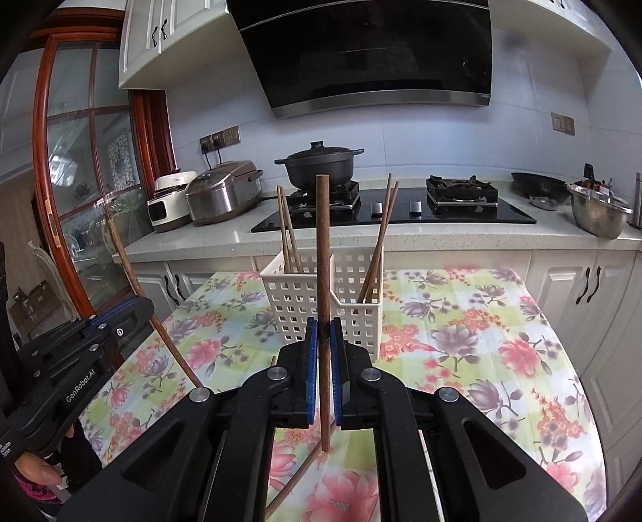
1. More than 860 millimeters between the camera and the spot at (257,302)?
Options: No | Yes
No
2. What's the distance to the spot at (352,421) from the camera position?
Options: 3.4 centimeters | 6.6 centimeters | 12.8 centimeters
6.6 centimeters
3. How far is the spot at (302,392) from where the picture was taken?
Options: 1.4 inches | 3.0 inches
3.0 inches
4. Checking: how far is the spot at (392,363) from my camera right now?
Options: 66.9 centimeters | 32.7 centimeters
32.7 centimeters
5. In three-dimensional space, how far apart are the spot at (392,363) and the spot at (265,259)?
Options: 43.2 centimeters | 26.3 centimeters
43.2 centimeters
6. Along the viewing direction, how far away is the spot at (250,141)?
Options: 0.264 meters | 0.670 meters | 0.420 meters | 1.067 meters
1.067 meters
